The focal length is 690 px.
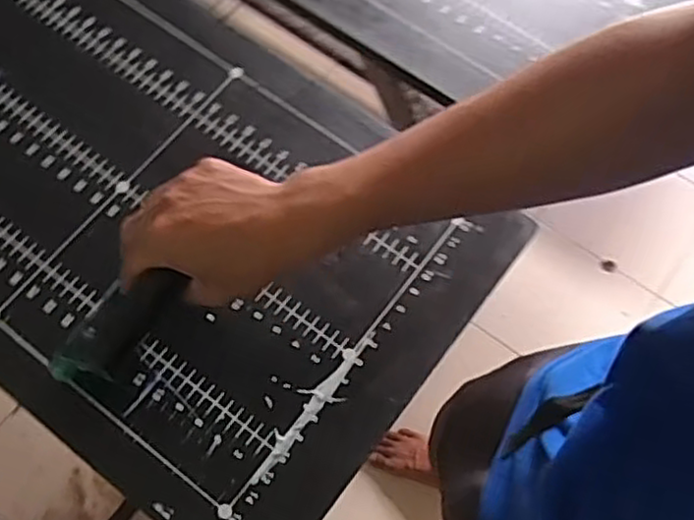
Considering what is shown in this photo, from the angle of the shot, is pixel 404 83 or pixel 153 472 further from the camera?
pixel 404 83

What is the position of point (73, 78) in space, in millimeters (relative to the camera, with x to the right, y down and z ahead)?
(-262, -173, 651)

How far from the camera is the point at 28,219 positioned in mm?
583

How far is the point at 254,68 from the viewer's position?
26.86 inches

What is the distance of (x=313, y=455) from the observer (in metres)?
0.52

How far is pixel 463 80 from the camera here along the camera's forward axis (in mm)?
707

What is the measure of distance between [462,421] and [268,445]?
24.5cm

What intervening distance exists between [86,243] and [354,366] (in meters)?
0.25

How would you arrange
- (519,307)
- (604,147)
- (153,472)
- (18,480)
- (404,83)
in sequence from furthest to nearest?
(519,307) → (18,480) → (404,83) → (153,472) → (604,147)

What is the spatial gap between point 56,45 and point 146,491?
44.1 centimetres

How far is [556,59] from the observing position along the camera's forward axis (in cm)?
39.0

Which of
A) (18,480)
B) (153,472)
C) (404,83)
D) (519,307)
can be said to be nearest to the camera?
(153,472)

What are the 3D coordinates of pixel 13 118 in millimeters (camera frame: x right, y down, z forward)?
(-311, -132, 623)

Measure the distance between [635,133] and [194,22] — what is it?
17.91 inches

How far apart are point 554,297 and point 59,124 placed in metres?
1.23

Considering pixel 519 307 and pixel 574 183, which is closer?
pixel 574 183

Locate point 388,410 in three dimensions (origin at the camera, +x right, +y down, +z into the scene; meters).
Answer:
(0.033, 0.121, 0.553)

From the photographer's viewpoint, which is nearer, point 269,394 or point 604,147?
point 604,147

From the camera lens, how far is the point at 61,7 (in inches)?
27.15

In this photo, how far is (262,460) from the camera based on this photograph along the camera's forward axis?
0.52m

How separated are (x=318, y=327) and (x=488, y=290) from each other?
154 millimetres

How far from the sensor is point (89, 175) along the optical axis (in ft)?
1.99

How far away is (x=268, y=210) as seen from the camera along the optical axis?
16.45 inches
